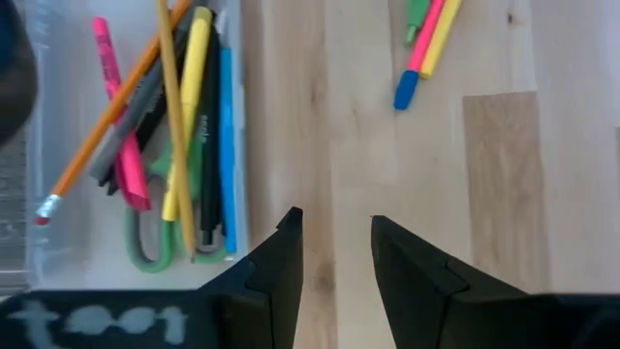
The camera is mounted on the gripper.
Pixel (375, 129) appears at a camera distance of 21.0 cm.
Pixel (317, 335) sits 20.6 cm from the camera.
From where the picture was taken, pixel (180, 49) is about 20.8 cm away.
